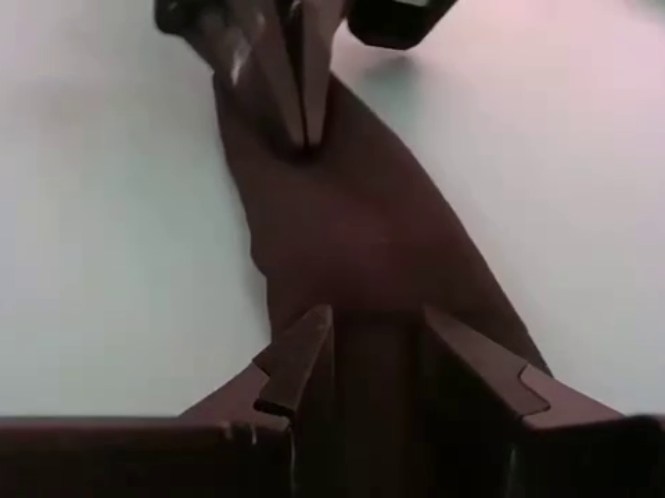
[request] What depth would a depth sensor at the camera report for the towel at (353, 235) in inches? Round it. Return JSON.
[reply] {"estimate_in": 5}
[request] What distance is the spot at (534, 307) from the camera at in inches? Round it. Return JSON.
[reply] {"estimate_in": 6}
[request] Which one's further back, the spot at (468, 199) or the spot at (329, 217)? Return JSON.
[reply] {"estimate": "spot at (468, 199)"}
